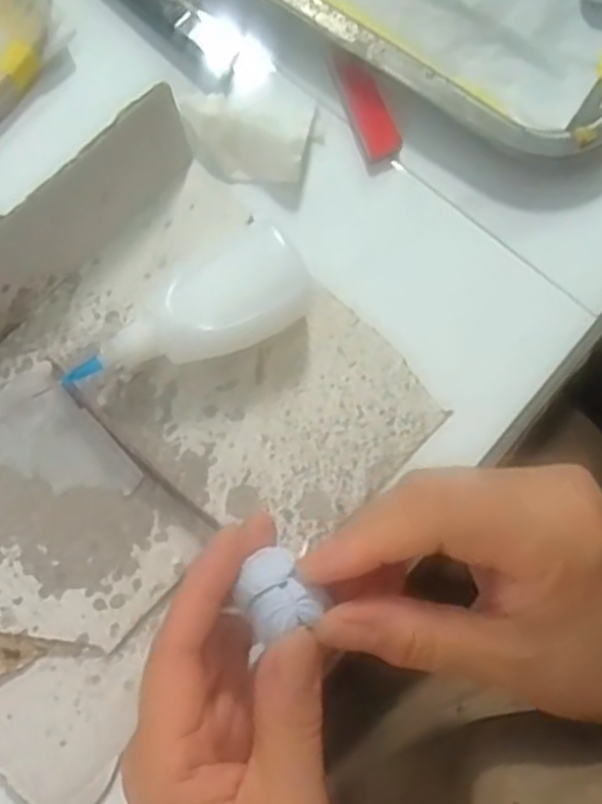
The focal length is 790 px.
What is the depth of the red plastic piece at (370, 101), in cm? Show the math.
Edge pixels: (342, 51), (389, 160)
Actual span ≈ 5.2 cm
Span in pixels = √((389 − 342)² + (160 − 51)²) = 119 px
Distance = focal length × actual span / span in pixels = 790 × 5.2 / 119 = 34.5 cm
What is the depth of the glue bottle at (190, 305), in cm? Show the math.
Edge pixels: (62, 384), (289, 241)
Actual span ≈ 10.8 cm
Span in pixels = √((289 − 62)² + (384 − 241)²) = 268 px
Distance = focal length × actual span / span in pixels = 790 × 10.8 / 268 = 31.8 cm
